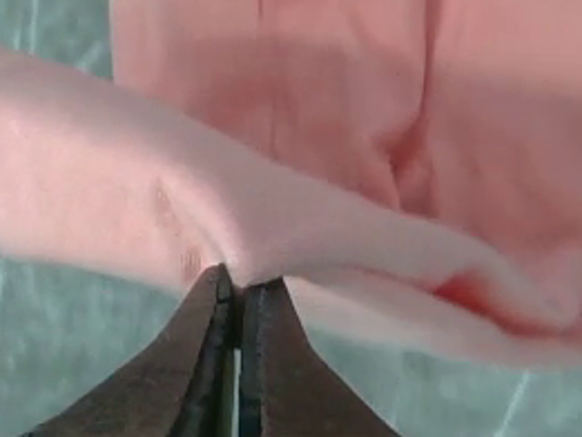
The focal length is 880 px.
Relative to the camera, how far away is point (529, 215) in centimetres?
28.0

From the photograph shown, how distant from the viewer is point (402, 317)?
0.209m

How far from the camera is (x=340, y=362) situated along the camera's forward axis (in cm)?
35.9

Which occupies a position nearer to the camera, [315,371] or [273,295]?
[315,371]

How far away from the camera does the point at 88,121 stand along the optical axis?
0.648 feet

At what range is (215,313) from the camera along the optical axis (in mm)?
119

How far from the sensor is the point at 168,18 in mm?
357

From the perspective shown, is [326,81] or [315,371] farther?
[326,81]

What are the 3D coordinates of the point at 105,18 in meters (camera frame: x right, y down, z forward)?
(-0.085, -0.091, 0.396)

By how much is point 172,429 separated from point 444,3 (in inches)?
9.06

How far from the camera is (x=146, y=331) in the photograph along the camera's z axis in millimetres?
430

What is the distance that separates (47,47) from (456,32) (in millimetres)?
225

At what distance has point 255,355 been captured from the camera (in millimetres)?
102

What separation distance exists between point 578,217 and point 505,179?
0.027 meters

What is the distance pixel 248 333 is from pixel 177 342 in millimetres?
10

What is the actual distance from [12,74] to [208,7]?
0.140 meters

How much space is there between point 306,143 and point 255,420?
0.242 meters

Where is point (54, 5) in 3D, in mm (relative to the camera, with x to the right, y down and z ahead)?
(-114, -103, 416)

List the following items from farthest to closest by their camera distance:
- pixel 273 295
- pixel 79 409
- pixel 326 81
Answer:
pixel 326 81 → pixel 273 295 → pixel 79 409

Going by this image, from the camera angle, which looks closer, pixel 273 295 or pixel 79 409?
pixel 79 409

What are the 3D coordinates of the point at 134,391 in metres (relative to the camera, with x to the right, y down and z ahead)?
(-0.016, 0.018, 0.092)

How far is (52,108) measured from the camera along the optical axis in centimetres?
20.2

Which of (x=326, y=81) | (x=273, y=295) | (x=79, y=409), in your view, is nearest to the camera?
(x=79, y=409)
